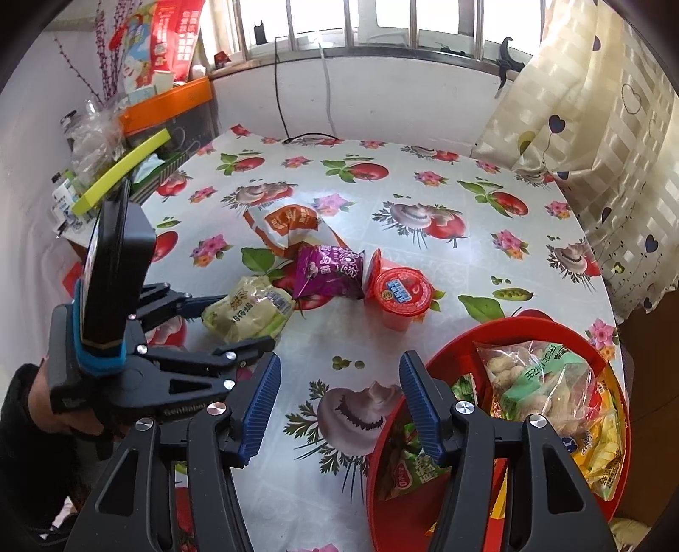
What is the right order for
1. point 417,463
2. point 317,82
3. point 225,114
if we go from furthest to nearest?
point 225,114 > point 317,82 > point 417,463

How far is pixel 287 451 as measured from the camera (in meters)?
0.146

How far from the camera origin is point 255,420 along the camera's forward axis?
0.260ft

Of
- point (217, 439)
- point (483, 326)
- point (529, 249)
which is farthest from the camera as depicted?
point (529, 249)

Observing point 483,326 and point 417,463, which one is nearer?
point 417,463

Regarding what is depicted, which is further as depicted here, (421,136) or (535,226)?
(421,136)

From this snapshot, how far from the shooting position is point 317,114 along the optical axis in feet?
1.601

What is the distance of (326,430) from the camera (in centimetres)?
15.5

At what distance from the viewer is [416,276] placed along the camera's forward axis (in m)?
0.185

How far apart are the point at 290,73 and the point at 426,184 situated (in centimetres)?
40.2

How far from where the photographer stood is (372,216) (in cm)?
29.1

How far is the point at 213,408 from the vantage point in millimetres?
75

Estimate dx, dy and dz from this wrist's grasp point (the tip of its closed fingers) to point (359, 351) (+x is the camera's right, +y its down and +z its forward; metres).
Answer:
(0.014, 0.010, 0.061)

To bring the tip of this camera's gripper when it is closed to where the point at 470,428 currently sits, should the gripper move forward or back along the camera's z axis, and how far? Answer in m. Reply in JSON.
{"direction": "back", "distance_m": 0.064}

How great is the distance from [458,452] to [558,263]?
298 millimetres

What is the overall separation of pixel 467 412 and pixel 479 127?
0.533m

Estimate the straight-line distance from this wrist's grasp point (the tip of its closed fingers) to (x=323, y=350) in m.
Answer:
0.065

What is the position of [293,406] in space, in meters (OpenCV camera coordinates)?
(-0.032, 0.082, 0.166)

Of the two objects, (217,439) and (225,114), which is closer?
(217,439)

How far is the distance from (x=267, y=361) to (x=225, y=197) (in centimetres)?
32.3

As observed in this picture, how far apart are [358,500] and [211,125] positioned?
79.5 cm

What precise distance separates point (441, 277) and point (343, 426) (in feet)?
0.512

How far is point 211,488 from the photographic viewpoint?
0.143 feet

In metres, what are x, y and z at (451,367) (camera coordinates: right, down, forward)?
(0.067, 0.048, 0.142)

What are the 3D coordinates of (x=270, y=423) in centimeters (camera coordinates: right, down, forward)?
(-4.7, 9.3, 15.8)

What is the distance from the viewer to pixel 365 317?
20.8 centimetres

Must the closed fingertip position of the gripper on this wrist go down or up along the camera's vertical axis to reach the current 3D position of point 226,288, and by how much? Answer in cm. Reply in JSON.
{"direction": "up", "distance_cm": 3.6}
